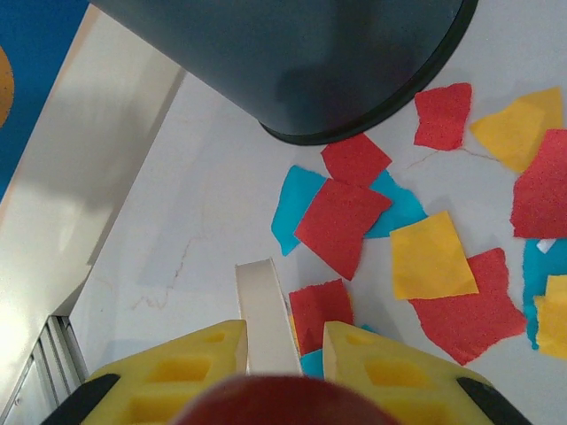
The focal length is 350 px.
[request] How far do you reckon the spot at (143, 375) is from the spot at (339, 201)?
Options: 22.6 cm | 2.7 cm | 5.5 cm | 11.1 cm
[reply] 22.6 cm
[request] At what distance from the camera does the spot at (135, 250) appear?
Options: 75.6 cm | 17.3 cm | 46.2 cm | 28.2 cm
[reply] 46.2 cm
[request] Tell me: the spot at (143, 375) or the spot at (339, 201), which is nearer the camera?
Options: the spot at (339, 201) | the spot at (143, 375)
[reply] the spot at (143, 375)
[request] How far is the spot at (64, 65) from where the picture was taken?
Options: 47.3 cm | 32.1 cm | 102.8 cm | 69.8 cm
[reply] 47.3 cm
